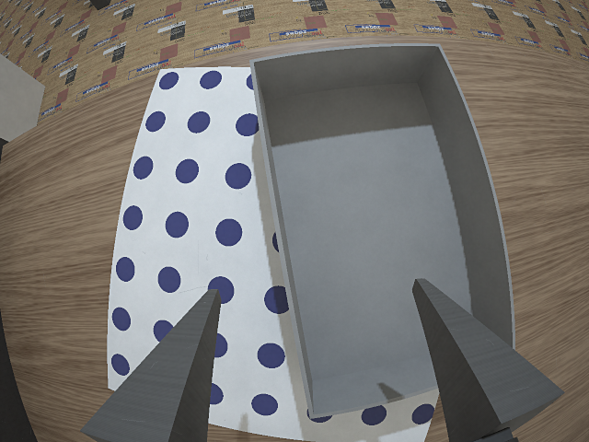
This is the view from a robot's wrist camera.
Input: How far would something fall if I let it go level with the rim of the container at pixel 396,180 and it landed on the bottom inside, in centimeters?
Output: 6
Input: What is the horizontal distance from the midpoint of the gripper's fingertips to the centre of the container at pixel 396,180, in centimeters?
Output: 8
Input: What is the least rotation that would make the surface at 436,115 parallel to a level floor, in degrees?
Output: 90
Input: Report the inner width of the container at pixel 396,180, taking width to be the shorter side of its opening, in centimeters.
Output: 16
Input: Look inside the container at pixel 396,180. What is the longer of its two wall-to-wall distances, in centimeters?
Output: 27
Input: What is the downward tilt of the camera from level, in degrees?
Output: 82
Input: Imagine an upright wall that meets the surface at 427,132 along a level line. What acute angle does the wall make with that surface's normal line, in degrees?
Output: 0
